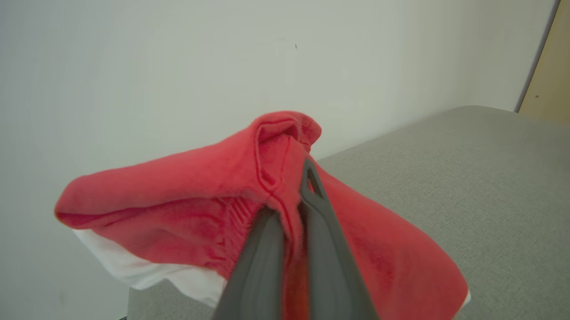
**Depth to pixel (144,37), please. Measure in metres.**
0.289

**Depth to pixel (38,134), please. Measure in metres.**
0.284

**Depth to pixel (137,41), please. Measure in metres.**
0.288

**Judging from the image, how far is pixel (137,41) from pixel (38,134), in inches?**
7.4

